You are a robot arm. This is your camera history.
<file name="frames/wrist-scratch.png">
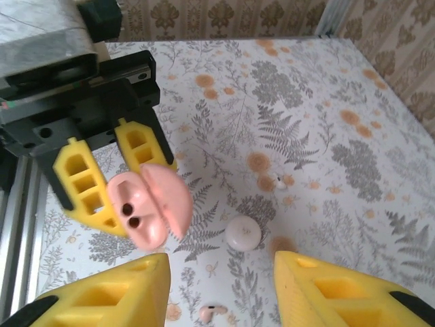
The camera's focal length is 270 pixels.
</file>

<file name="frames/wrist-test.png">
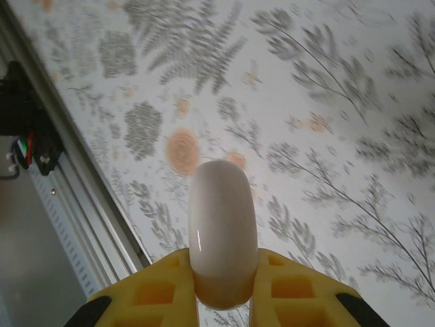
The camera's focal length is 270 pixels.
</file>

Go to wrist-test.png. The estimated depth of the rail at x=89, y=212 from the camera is 35.1 cm.
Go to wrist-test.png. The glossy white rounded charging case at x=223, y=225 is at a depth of 7.4 cm.
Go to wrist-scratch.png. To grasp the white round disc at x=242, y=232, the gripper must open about 4.9 cm.
